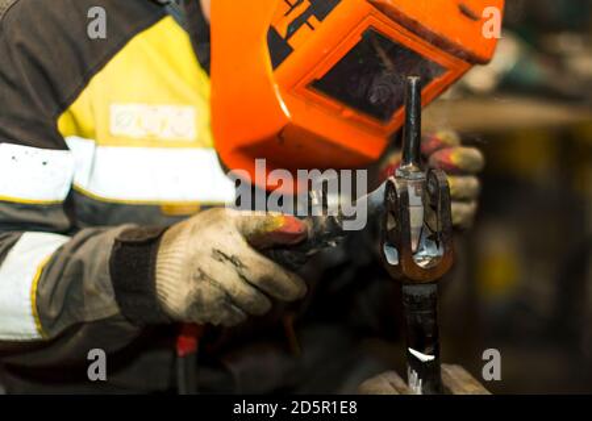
Prompt: How far is the metal workpiece near [419, 247] from me, looking through this camera? Use feet.
Response: 3.7

Prompt: Estimate how far the metal workpiece near [419, 247] lies from the metal rod near [422, 338] in the physical scene. Use feet.
Response: 0.3

Prompt: Between the dirty work glove near [211, 269] and the grey glove cuff near [137, 275], how far is it? Use feet.
Response: 0.3

Prompt: What is the distance between the camera and the point at [433, 17]? Use feet.
Response: 3.9

Prompt: Where along the depth axis is the dirty work glove near [211, 269], counting from the camera? Use feet.
Response: 4.0

Prompt: Quick sanity check: the grey glove cuff more than 10 ft out from the camera? Yes or no?
Response: No.

Prompt: From where this photo was taken, how far away is the metal rod near [422, 338]? Use feet.
Response: 3.9

